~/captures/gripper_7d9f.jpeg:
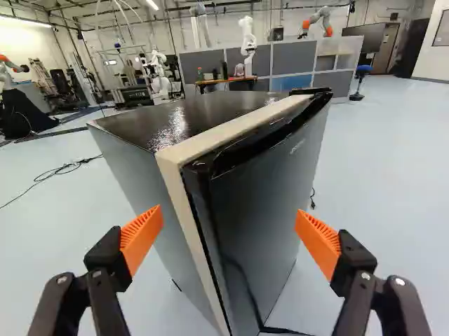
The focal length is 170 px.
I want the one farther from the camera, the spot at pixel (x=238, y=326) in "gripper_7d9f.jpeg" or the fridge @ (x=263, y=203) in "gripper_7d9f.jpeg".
the spot at pixel (x=238, y=326) in "gripper_7d9f.jpeg"
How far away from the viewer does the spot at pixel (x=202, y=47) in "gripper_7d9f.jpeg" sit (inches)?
137 inches
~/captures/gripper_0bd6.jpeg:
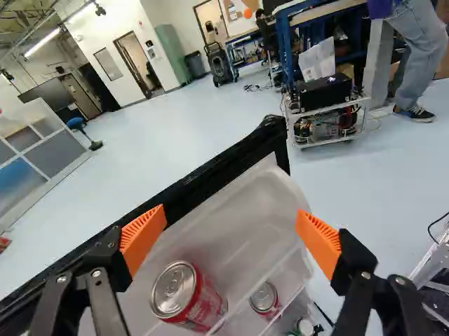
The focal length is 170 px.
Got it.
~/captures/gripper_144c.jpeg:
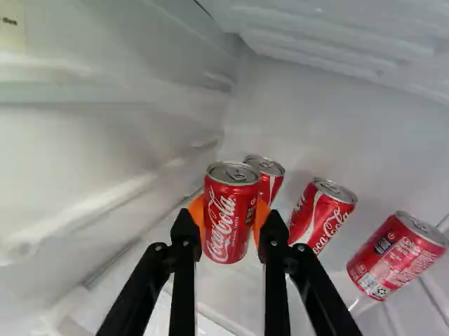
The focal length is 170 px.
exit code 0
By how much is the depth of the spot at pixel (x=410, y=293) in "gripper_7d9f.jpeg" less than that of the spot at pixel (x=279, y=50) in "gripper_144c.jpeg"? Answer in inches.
4 inches
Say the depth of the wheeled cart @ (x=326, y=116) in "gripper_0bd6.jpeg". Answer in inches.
49 inches
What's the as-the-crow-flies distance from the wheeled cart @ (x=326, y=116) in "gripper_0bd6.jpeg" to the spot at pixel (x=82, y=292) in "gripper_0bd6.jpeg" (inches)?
59 inches
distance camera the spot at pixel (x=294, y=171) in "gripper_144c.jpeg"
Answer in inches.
11 inches
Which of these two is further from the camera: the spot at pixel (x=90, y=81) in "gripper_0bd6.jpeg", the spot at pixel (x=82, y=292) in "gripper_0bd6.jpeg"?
the spot at pixel (x=90, y=81) in "gripper_0bd6.jpeg"
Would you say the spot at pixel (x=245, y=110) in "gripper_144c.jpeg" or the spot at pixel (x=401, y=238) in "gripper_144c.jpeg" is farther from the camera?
the spot at pixel (x=245, y=110) in "gripper_144c.jpeg"
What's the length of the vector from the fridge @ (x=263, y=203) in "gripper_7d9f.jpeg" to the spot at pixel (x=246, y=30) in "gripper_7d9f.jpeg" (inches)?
112 inches
